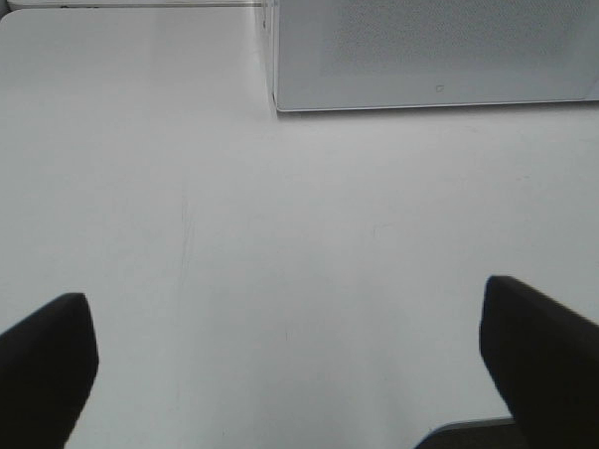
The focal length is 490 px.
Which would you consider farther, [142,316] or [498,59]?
[498,59]

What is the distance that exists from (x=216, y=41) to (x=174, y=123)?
0.166 metres

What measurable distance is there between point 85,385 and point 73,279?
1.073ft

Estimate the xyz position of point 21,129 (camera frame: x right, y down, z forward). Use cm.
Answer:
(-29.6, -10.1, 51.6)

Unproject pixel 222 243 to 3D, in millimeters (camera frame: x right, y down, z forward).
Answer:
(-70, 17, 441)

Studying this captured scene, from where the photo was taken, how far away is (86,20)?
0.648 meters

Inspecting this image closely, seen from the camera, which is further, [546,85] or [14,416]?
[546,85]

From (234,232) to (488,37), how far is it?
1.033ft

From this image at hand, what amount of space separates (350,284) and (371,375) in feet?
0.255

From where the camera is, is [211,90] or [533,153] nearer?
[533,153]

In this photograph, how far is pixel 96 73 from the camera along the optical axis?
1.905 feet

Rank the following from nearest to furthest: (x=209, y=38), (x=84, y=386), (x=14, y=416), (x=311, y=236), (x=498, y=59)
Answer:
(x=14, y=416) → (x=84, y=386) → (x=311, y=236) → (x=498, y=59) → (x=209, y=38)

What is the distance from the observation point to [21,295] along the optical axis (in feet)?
1.318

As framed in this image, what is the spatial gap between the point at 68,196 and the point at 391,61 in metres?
0.345

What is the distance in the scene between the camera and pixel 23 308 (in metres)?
0.395

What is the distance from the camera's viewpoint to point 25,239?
1.421 ft

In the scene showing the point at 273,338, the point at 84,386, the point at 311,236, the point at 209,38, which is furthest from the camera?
the point at 209,38

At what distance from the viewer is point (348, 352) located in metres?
0.386

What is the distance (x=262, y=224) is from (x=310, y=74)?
0.539 ft

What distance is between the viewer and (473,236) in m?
0.457

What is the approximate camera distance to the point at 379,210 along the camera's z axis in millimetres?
472

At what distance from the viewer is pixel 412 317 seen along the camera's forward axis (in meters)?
0.406

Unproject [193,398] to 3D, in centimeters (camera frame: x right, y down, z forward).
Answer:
(-7.6, 12.5, 35.9)
